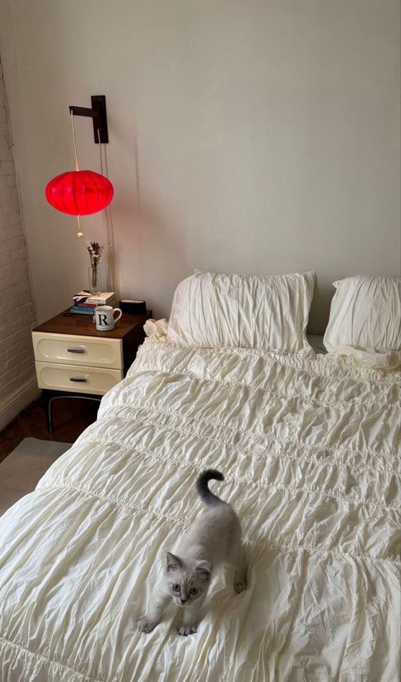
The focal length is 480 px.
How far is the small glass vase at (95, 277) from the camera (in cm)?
269.1
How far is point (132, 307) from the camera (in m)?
2.59
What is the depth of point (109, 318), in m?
2.35
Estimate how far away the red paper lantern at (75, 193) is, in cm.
219.1
